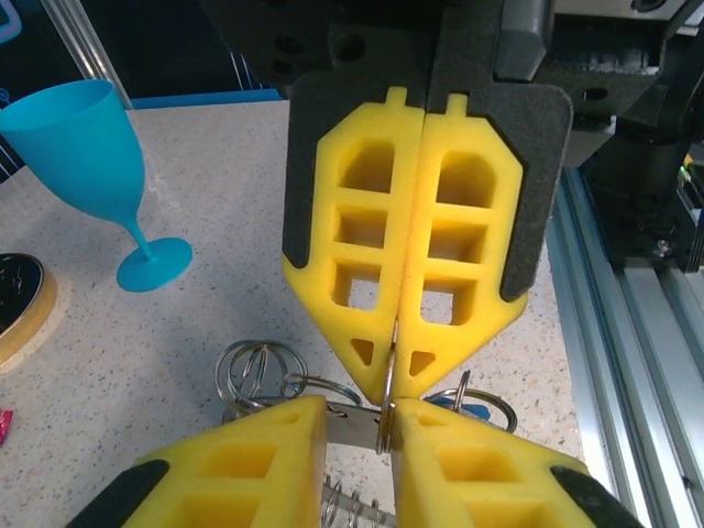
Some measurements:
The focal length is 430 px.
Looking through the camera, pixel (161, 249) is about 43.2 cm away.
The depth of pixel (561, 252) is 36.1 cm.
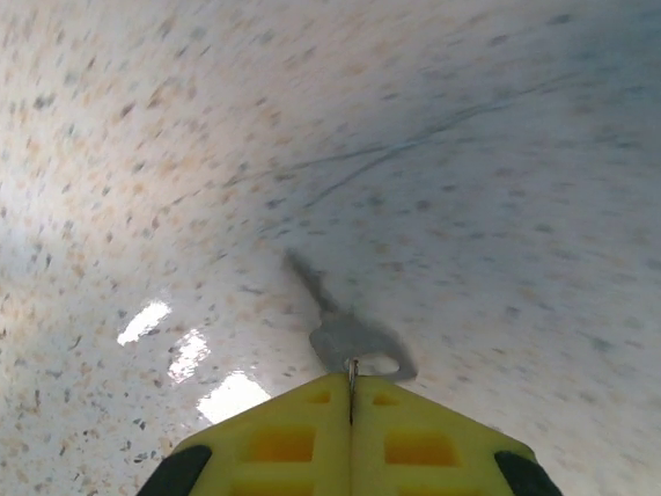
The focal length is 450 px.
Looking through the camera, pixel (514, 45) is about 12.8 cm away.
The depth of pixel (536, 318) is 13.2 cm.
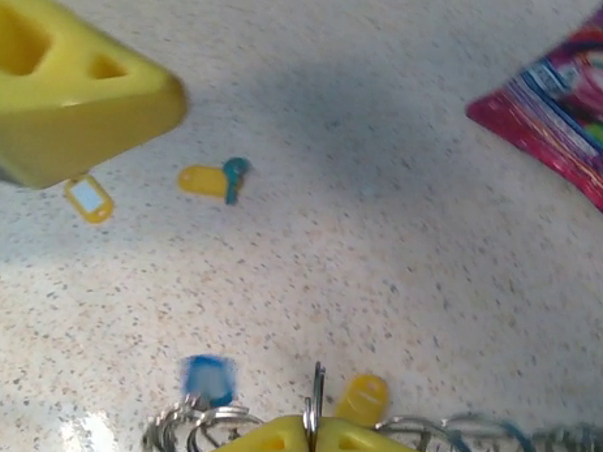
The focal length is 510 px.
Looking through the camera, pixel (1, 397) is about 30.0 cm away.
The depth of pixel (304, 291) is 30.7 cm.
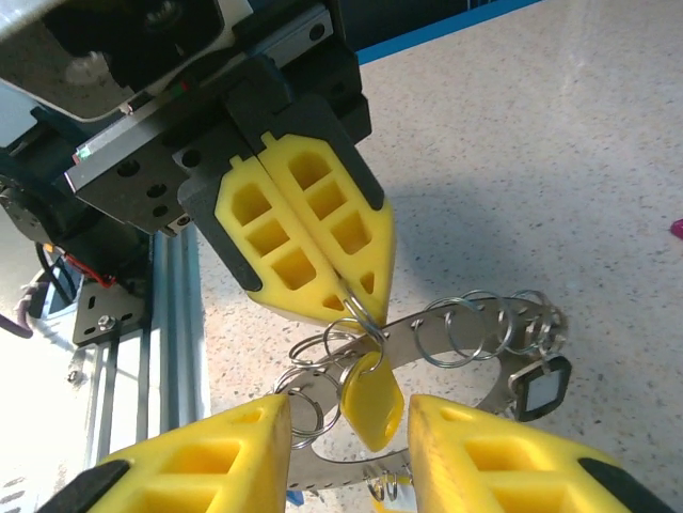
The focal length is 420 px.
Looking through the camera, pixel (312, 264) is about 12.2 cm away.
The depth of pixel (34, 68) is 8.3 cm.
